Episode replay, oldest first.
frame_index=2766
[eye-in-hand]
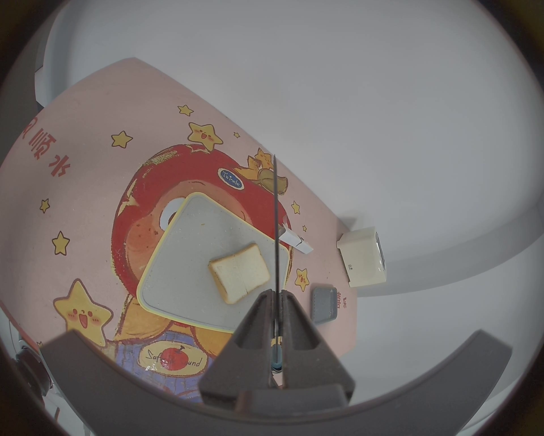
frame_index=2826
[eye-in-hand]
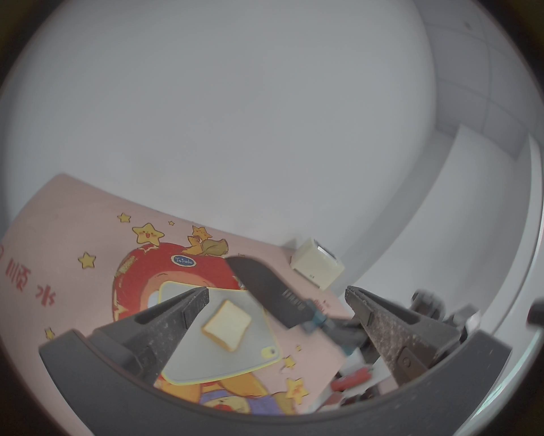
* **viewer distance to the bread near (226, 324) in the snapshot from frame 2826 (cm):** 25.2
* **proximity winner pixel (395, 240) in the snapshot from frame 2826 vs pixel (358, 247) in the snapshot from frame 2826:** pixel (395, 240) in the snapshot from frame 2826
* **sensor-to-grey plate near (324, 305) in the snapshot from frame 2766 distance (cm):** 39.0
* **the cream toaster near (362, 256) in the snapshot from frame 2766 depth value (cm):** 50.5
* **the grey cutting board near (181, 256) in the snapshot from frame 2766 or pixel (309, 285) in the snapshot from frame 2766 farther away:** pixel (309, 285) in the snapshot from frame 2766
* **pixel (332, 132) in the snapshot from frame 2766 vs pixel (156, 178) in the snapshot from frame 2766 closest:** pixel (156, 178) in the snapshot from frame 2766
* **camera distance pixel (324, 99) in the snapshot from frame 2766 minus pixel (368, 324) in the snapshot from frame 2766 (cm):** -65.2
